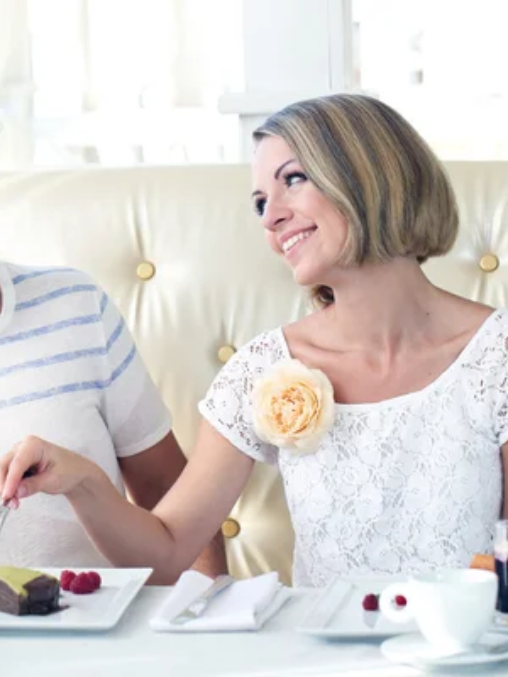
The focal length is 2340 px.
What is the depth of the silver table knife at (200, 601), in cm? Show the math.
Edge pixels: (180, 623), (228, 575)
Actual size parallel to the image plane ≈ 6.7 cm
Size in pixels = √((228 - 180)² + (623 - 575)²) = 68 px
Depth = focal length · actual size / size in pixels = 2340 · 6.7 / 68 = 230.6 cm
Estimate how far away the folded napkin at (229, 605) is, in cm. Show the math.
Edge pixels: (163, 602), (285, 601)
Actual size parallel to the image plane ≈ 11.9 cm
Size in pixels = √((285 - 163)² + (602 - 601)²) = 122 px
Depth = focal length · actual size / size in pixels = 2340 · 11.9 / 122 = 228.2 cm
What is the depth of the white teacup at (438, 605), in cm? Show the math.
Edge pixels: (380, 608), (495, 608)
Actual size parallel to the image plane ≈ 10.2 cm
Size in pixels = 495 - 380 = 115 px
Depth = focal length · actual size / size in pixels = 2340 · 10.2 / 115 = 207.5 cm
